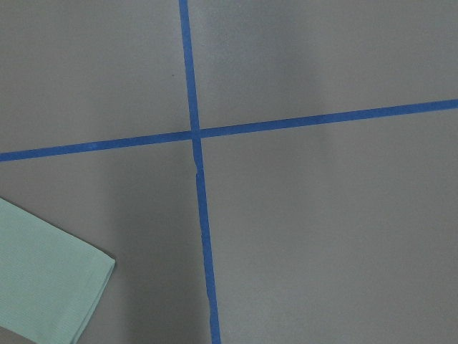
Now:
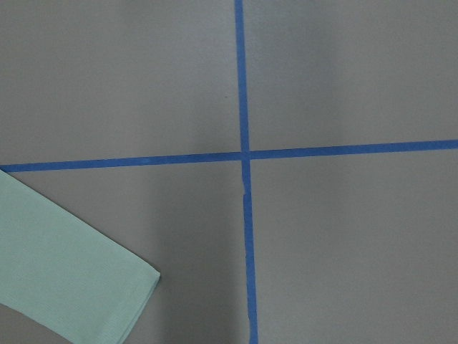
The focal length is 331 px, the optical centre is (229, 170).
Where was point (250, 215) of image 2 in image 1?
[203, 195]
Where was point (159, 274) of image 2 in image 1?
[114, 261]
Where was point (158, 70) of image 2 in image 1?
[100, 50]
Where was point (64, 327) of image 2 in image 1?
[19, 323]
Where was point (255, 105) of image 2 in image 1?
[203, 82]
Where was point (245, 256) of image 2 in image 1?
[201, 237]
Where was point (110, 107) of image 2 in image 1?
[52, 92]
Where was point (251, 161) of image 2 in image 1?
[202, 140]
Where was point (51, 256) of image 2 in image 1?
[0, 251]
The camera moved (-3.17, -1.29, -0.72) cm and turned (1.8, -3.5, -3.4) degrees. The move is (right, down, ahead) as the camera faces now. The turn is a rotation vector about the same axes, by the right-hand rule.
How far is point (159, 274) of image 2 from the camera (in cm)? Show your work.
In image 1: (114, 261)
Lens distortion: small
Corrected for the turn = (114, 261) rotated by (-1.8, 3.5, 3.4) degrees = (130, 264)
Disparity in x = 130 - 159 = -29 px
Pixels from centre = 130 - 229 = -99 px
Depth = (focal length * move right - pixels from centre * move ahead) / disparity = (331 * (-3.17) - (-99) * (-0.72)) / (-29) = (-1049.27 - 71.28) / (-29) = -1120.55 / (-29) = 38.6 cm
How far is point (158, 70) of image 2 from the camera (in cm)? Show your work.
In image 1: (100, 50)
Lens distortion: small
Corrected for the turn = (100, 50) rotated by (-1.8, 3.5, 3.4) degrees = (131, 57)
Disparity in x = 131 - 158 = -27 px
Pixels from centre = 131 - 229 = -98 px
Depth = (focal length * move right - pixels from centre * move ahead) / disparity = (331 * (-3.17) - (-98) * (-0.72)) / (-27) = (-1049.27 - 70.56) / (-27) = -1119.83 / (-27) = 41.5 cm
